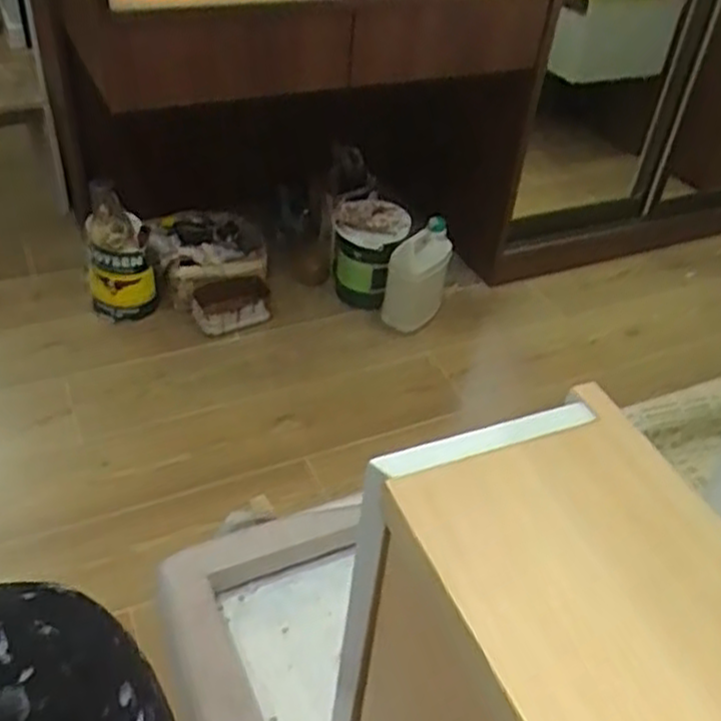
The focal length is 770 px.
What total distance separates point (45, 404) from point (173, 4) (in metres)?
0.802

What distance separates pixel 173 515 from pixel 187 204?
92.0 centimetres

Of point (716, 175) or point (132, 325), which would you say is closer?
point (132, 325)

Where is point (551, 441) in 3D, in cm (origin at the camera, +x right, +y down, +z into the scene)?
(13.0, 5.5, 52.3)

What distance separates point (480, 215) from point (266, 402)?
757mm

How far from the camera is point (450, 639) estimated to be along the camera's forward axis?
1.829 ft

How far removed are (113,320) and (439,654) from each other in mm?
1428

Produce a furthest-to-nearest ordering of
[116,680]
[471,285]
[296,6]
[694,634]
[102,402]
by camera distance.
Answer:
1. [471,285]
2. [102,402]
3. [296,6]
4. [694,634]
5. [116,680]

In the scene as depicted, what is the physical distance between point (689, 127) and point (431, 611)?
6.423ft

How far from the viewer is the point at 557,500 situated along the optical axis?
483 millimetres

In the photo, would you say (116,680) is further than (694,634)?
No

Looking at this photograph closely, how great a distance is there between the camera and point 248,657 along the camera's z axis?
32.36 inches

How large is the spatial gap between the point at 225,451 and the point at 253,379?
0.814ft

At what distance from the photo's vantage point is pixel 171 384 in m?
1.689

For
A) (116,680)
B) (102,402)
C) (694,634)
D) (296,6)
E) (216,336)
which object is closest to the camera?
(116,680)

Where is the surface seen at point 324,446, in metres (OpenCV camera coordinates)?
(-0.071, 0.171, 1.533)

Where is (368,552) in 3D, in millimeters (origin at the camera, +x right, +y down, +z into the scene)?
(5, 137, 551)

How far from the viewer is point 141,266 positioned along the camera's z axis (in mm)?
1737

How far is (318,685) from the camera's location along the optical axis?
0.796 m

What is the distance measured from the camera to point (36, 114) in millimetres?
2073

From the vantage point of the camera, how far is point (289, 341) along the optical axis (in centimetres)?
180.9

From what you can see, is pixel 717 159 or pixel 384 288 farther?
pixel 717 159

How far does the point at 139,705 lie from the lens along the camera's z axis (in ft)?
1.216
